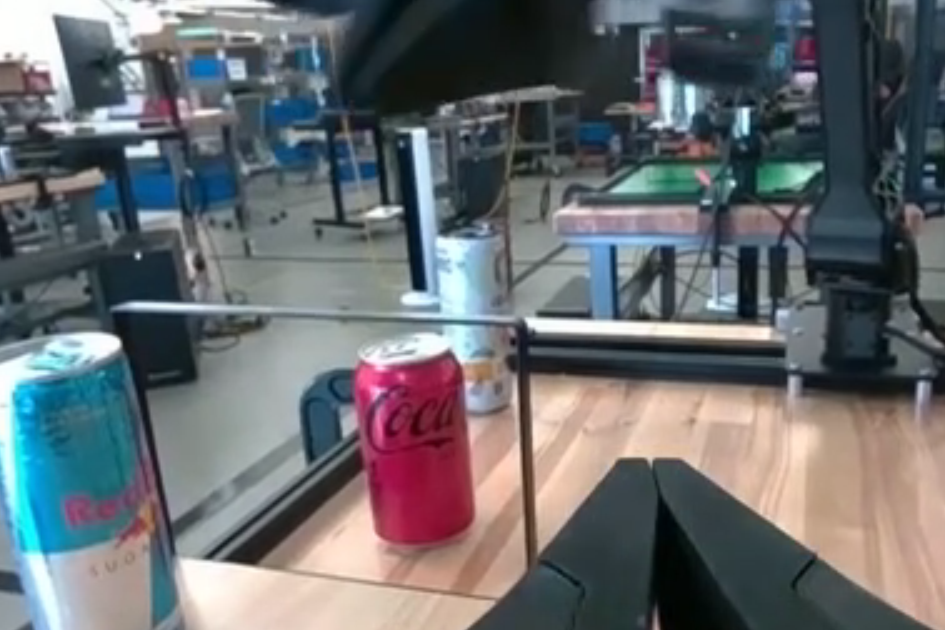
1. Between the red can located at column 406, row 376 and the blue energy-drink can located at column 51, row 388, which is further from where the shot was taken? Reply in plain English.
As for the blue energy-drink can located at column 51, row 388 and the red can located at column 406, row 376, the farther away is the red can.
